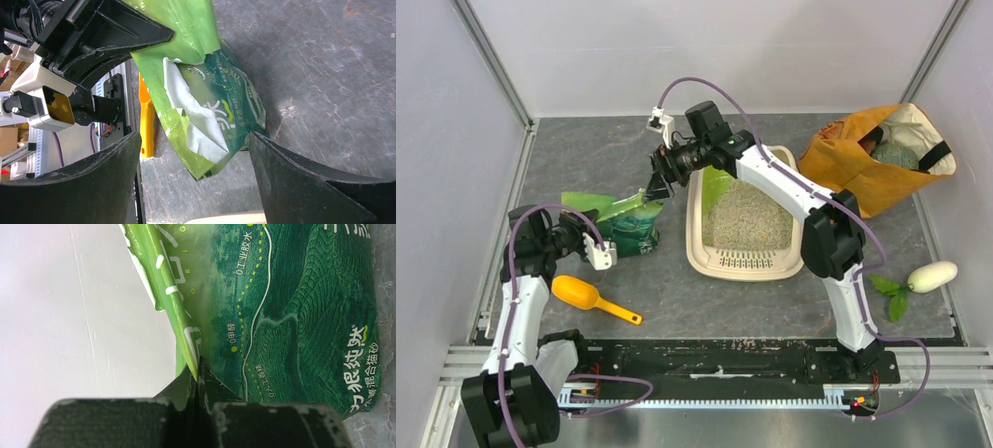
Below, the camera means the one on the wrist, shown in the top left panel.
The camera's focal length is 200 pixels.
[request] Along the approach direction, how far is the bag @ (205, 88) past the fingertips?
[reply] 6.1 cm
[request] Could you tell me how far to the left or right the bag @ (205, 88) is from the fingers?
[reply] right by 1.1 cm
